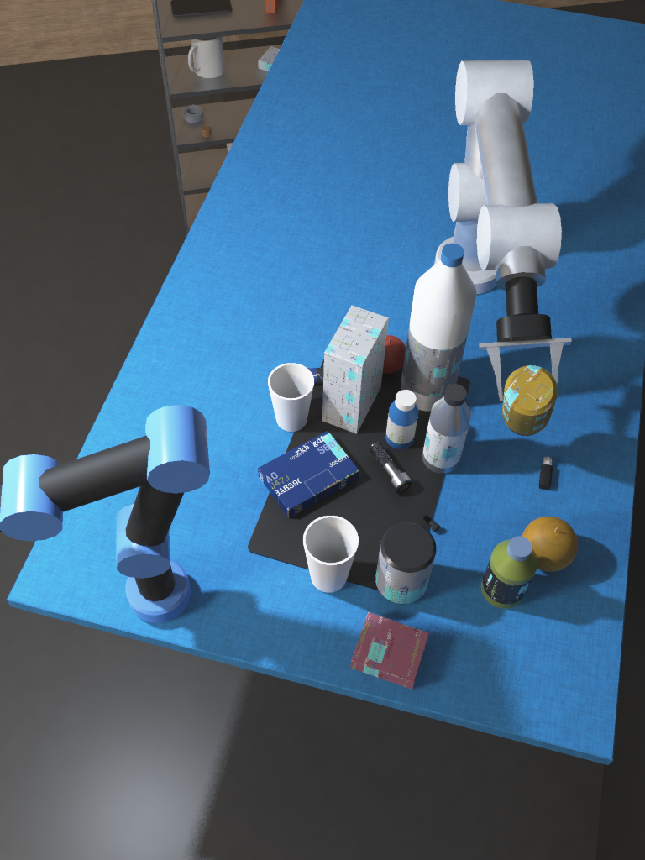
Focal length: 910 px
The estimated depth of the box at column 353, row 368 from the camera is 4.3 feet.
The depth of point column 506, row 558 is 3.9 feet.
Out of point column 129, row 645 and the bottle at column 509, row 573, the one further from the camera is point column 129, row 645.
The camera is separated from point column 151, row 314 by 5.2 feet.
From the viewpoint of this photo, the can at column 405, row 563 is 3.9 feet away.
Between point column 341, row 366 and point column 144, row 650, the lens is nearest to point column 341, row 366.
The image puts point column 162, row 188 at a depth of 10.0 feet.
